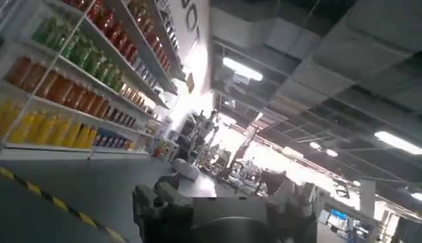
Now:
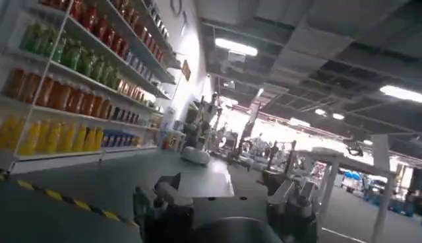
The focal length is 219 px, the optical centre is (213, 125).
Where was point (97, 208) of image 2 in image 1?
[75, 209]
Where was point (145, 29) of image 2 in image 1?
[157, 39]
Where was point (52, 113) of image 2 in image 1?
[49, 105]
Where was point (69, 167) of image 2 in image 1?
[55, 161]
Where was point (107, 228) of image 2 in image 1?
[81, 232]
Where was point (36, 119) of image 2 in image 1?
[32, 109]
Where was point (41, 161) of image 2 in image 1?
[28, 151]
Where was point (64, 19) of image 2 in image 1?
[80, 18]
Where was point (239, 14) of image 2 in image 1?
[250, 39]
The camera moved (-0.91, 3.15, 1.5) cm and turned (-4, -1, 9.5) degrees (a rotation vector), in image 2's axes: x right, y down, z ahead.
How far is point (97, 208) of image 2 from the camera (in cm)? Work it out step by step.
In image 1: (75, 209)
Lens distortion: small
With the camera's turn undone = (75, 209) rotated by (4, 1, -9.5) degrees = (98, 212)
Parallax in y = 212 - 208 = 4 px, too small to triangulate
Depth ~ 127.4 cm
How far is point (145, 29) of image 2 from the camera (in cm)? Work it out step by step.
In image 1: (157, 39)
Lens distortion: small
With the camera's turn undone = (157, 39) rotated by (4, 1, -9.5) degrees = (144, 32)
Parallax in y = 32 - 29 = 3 px, too small to triangulate
Depth ~ 275.9 cm
